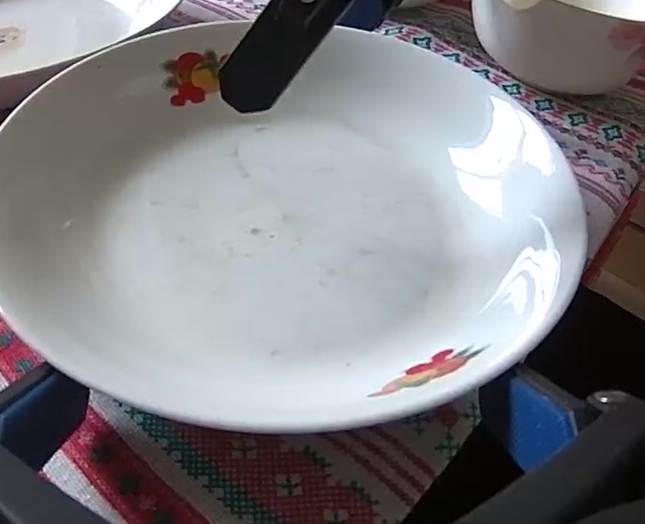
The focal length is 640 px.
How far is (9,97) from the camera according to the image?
0.742ft

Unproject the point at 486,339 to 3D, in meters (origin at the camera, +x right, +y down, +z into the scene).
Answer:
(0.041, 0.020, 0.156)

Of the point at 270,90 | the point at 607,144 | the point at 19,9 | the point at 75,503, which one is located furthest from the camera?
the point at 19,9

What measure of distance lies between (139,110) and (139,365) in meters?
0.104

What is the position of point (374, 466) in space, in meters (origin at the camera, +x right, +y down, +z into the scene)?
(0.013, 0.051, 0.154)

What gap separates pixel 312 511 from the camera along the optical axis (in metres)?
0.144

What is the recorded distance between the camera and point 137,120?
0.696 ft

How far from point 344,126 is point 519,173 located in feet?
0.232

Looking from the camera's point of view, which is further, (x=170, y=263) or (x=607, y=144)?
(x=607, y=144)

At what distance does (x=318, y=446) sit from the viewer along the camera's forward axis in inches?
6.16

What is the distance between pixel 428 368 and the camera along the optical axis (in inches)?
6.10

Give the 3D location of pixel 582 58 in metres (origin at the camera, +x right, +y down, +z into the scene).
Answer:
(0.119, -0.090, 0.263)

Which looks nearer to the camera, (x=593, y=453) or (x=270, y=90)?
(x=593, y=453)

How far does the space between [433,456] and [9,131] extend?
15.1cm

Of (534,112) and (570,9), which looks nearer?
(570,9)

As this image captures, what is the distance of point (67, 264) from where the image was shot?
0.168 m

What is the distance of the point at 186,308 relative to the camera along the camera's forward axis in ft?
0.574

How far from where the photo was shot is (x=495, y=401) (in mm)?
131

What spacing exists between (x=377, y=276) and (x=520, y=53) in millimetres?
156

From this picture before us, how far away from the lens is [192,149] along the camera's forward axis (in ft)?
0.710

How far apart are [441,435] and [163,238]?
0.324 ft

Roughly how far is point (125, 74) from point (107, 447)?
13.1cm

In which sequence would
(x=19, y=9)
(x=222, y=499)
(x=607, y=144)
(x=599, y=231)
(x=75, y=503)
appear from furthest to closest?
1. (x=19, y=9)
2. (x=607, y=144)
3. (x=599, y=231)
4. (x=222, y=499)
5. (x=75, y=503)
